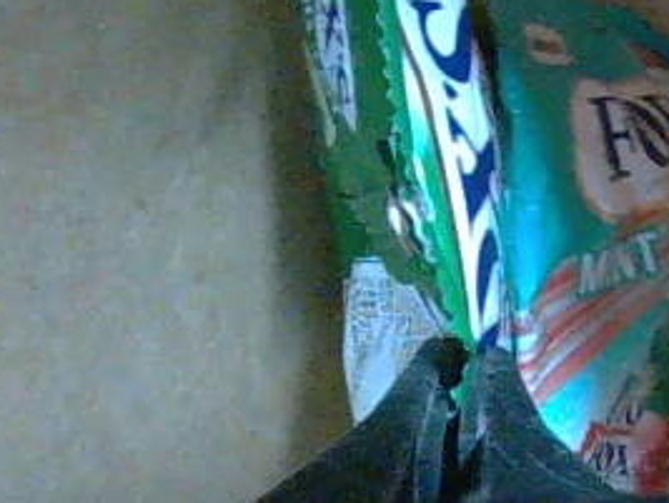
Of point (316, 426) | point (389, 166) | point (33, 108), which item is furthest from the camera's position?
point (316, 426)

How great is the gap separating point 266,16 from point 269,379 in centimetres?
8.8

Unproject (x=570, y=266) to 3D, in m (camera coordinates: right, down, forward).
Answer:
(0.053, 0.003, 0.215)

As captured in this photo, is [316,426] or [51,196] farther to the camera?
[316,426]

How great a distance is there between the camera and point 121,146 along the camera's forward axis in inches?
8.85

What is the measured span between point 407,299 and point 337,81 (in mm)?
43

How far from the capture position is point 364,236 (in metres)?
0.190

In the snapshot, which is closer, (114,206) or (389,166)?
(389,166)

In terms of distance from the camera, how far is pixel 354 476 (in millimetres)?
93

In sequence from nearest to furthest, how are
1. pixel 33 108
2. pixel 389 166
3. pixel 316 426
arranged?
pixel 389 166
pixel 33 108
pixel 316 426

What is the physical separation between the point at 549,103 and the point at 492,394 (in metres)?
0.120

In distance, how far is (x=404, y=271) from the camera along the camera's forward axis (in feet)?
0.566

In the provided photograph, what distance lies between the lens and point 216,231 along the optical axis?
0.781 ft

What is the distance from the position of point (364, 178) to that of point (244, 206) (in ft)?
0.213

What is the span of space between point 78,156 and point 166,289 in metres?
0.035

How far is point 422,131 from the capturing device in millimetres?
154

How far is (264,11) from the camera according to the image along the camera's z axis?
0.240 meters

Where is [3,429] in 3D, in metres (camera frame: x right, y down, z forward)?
(-0.067, 0.036, 0.216)

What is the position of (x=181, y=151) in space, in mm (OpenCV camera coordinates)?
(-34, -23, 232)

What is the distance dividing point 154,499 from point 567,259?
0.357 ft

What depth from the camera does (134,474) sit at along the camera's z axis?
23.2 centimetres

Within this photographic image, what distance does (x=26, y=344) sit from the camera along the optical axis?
0.217 metres
